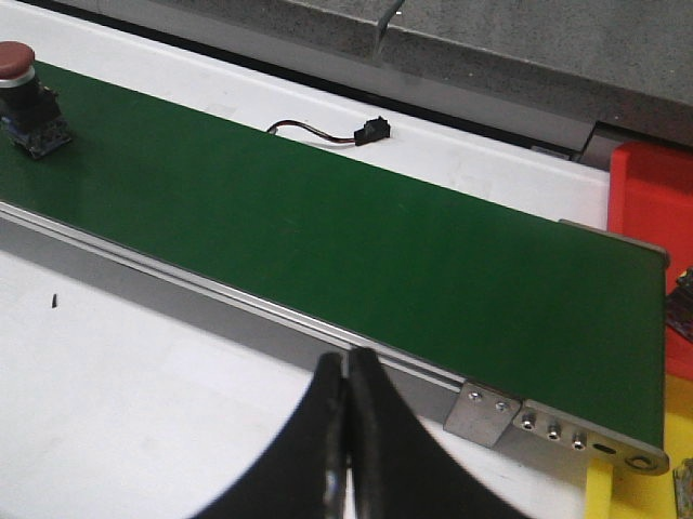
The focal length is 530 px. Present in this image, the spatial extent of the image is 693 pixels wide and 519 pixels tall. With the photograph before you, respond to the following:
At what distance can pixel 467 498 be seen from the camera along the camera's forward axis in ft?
0.206

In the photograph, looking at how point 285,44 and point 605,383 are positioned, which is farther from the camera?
point 285,44

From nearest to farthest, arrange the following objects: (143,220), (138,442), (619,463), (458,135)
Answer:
(619,463), (138,442), (143,220), (458,135)

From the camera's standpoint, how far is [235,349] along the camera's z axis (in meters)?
0.387

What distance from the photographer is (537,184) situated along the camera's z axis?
51.8 cm

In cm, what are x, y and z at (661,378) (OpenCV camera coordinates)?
(18.6, 7.7, 31.5)

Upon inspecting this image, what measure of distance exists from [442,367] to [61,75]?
1.331ft

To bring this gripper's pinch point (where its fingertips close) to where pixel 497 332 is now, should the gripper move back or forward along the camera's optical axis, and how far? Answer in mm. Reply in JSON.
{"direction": "forward", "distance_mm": 212}

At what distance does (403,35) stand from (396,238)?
0.796 ft

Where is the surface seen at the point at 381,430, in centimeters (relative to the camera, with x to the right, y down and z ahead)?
(0.6, 2.8, 8.0)

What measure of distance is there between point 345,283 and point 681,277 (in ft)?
0.848

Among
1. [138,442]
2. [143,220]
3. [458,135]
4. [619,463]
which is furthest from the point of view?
[458,135]

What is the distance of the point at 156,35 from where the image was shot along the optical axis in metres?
0.644

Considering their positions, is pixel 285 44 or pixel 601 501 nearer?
pixel 601 501

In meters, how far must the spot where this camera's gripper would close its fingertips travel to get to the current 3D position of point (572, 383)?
0.236

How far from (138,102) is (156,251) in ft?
0.550

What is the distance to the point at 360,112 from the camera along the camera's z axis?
576mm

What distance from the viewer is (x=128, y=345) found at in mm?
385

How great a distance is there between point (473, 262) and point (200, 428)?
0.211 metres

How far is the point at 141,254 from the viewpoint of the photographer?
352 mm

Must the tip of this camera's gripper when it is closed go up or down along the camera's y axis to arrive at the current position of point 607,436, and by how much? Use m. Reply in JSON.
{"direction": "down", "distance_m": 0.070}

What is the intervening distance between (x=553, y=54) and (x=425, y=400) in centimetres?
34.0

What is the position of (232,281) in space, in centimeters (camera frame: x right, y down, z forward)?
(-7.1, 2.2, 34.0)

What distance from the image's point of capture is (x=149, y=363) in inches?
14.83

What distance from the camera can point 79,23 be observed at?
2.146ft

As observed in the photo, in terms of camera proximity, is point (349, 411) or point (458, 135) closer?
point (349, 411)

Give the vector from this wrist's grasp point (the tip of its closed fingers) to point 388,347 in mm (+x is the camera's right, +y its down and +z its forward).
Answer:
(24, 28, 202)
